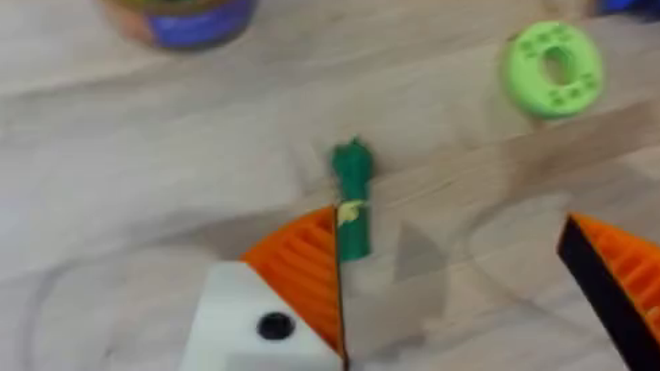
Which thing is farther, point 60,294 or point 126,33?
point 126,33

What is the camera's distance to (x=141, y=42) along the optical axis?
15.86 inches

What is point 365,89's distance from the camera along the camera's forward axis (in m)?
0.431

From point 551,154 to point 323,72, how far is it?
22.3 centimetres

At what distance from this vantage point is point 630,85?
48.1 centimetres

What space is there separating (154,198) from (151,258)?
0.151ft

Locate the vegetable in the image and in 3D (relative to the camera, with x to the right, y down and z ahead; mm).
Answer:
[352,204], at (18, 15, 388)

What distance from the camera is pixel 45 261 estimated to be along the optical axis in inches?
14.35

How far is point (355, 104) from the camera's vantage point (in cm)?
42.7

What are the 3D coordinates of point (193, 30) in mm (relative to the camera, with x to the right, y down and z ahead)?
(-97, -111, 359)

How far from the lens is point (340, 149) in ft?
1.332

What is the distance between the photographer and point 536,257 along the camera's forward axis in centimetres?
43.3

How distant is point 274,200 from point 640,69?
0.384 meters

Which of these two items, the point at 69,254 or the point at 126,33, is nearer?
the point at 69,254

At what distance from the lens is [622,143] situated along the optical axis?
18.43 inches

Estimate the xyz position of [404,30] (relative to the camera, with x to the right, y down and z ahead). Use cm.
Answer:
(6.7, -13.9, 44.8)

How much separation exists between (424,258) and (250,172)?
6.42 inches

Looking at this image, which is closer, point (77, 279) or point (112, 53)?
point (77, 279)
